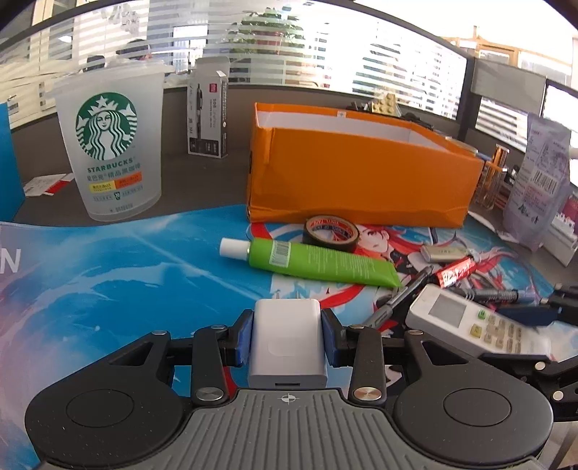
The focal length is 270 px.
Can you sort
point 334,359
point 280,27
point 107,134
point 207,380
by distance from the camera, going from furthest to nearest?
point 280,27, point 107,134, point 334,359, point 207,380

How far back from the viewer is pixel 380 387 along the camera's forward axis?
0.061m

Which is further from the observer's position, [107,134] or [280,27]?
[280,27]

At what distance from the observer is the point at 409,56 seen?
1.544ft

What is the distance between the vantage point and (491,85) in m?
0.475

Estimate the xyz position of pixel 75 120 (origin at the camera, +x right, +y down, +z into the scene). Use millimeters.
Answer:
(-214, -129, 181)

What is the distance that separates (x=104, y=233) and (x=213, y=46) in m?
0.383

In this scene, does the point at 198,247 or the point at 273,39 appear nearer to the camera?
the point at 198,247

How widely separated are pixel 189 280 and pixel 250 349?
0.377 feet

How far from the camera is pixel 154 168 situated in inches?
11.35

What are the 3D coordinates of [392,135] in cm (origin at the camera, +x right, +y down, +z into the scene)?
(18.2, -20.4, 42.7)

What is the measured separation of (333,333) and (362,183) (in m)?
0.194

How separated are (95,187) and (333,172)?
0.852 ft

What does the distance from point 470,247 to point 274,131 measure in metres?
0.275

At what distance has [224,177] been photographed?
384 mm

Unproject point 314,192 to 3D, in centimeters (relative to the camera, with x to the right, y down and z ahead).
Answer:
(2.4, -5.7, 26.7)

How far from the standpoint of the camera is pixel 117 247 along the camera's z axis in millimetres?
230

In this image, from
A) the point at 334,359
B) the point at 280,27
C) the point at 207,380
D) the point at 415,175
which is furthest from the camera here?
the point at 280,27

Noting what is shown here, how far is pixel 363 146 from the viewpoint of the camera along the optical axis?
0.241 meters

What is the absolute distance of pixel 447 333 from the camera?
0.518 ft

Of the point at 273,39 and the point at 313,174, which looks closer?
the point at 313,174

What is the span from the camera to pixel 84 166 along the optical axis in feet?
0.713

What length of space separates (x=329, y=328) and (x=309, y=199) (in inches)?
6.96
